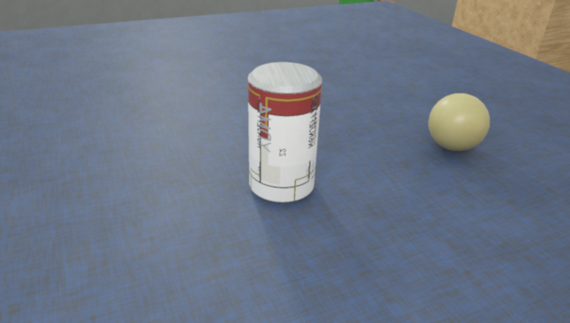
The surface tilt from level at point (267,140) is 90 degrees.
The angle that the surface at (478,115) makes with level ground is 51 degrees.
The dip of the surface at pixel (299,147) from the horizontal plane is 90 degrees.
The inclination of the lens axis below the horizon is 32 degrees.
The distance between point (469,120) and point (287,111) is 0.228 m.
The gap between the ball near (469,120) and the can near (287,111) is 0.157 m.
